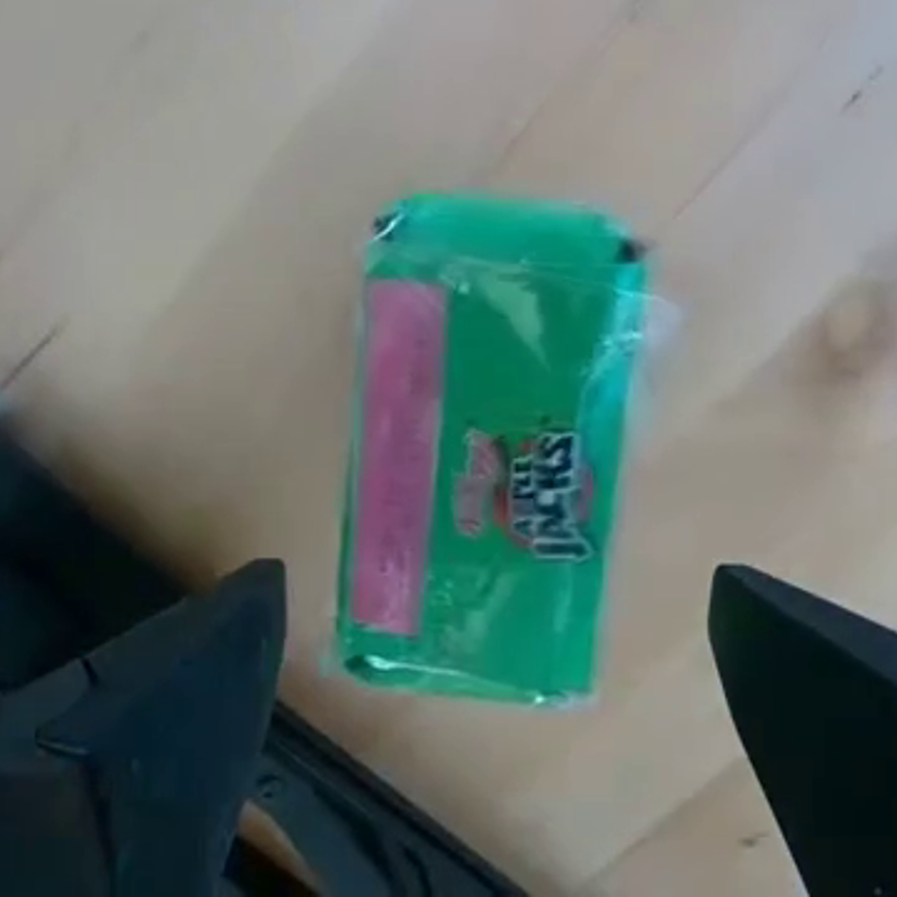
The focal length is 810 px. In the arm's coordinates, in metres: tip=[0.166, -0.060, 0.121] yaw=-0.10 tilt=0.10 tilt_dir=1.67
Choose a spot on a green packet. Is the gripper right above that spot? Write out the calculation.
Green packet: pixel (494, 522)
Spot straight below the gripper: (491, 569)
Offset right in the image ≈ 0.000 m
Offset up in the image ≈ 0.007 m
Image right, in the arm's axes = (cos(yaw), sin(yaw)) = (cos(-0.10), sin(-0.10)) = (0.995, -0.100)
Image up, in the arm's axes = (-sin(yaw), cos(yaw)) = (0.100, 0.995)
Move = offset right × image right + offset up × image up = 0.000 × (0.995, -0.100) + 0.007 × (0.100, 0.995) = (0.001, 0.007) m
New position = tip + move = (0.166, -0.060) + (0.001, 0.007) = (0.167, -0.053) m
Length of the move = √(0.001² + 0.007²) = 0.007 m
Lined up (within 0.02 m)? 0.007 < 0.02, so yes
